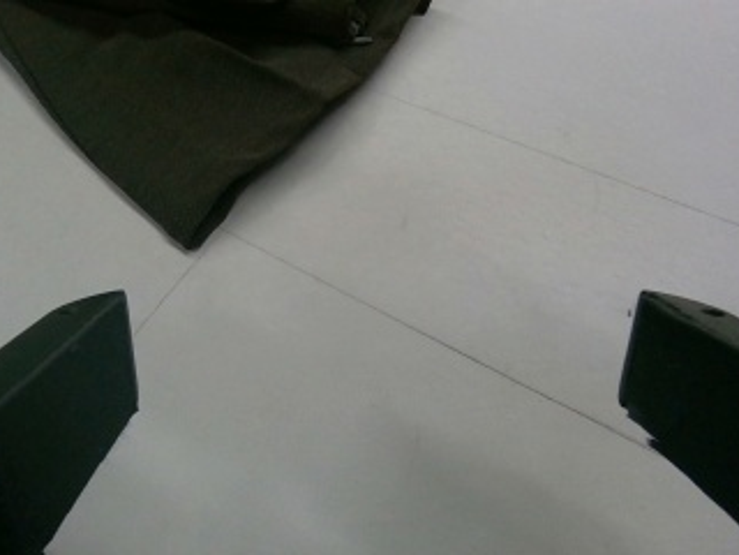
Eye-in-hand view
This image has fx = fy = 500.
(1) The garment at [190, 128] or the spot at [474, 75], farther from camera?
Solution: The spot at [474, 75]
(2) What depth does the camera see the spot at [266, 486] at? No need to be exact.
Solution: 0.14 metres
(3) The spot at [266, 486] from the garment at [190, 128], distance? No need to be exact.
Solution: 0.13 metres
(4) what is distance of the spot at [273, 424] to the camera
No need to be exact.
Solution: 0.15 metres
